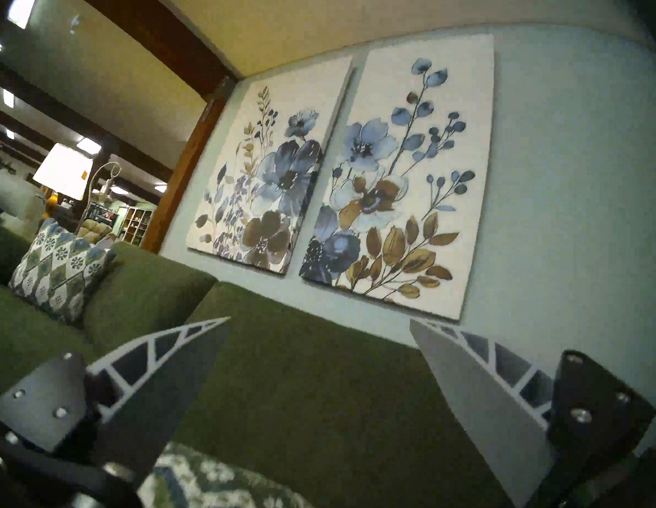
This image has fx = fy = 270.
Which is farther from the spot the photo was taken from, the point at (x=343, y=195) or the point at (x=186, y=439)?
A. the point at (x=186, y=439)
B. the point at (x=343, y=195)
B

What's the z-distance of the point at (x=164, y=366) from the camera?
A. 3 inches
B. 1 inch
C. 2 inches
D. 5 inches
A

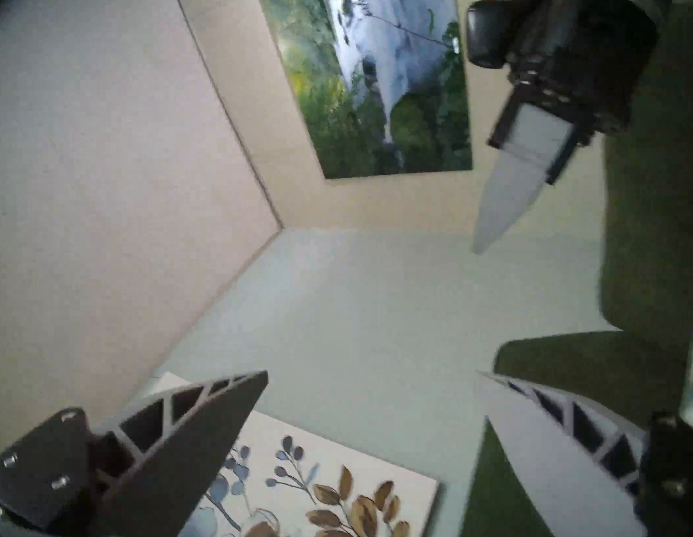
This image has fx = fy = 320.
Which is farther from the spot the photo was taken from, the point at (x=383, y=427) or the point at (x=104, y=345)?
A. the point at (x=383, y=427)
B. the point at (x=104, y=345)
B

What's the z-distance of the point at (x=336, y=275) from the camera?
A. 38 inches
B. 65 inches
B

